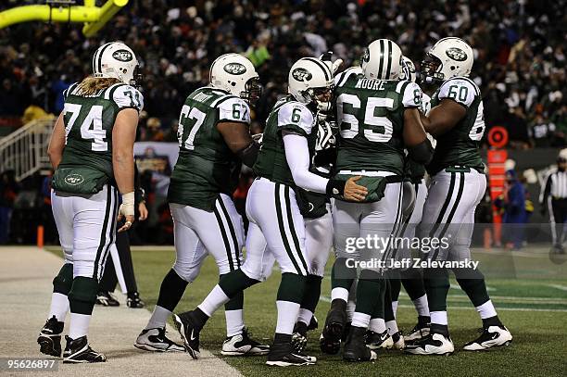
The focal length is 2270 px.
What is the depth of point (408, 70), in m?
15.250
